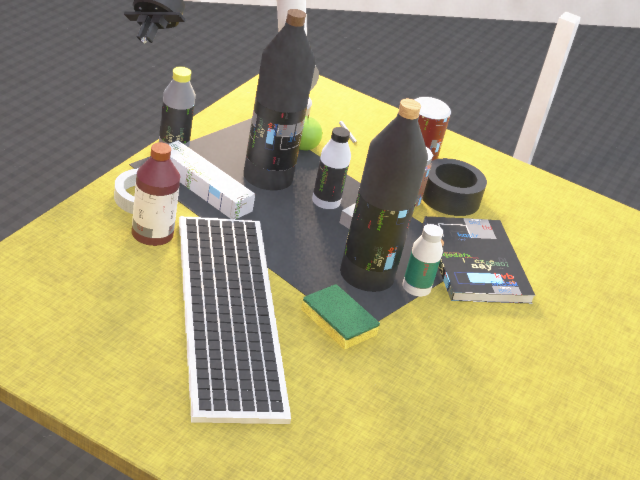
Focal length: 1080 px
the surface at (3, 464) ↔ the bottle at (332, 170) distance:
1.0 metres.
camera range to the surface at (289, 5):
1.9 metres.
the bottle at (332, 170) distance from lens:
1.8 metres.
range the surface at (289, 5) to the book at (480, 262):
0.6 metres.
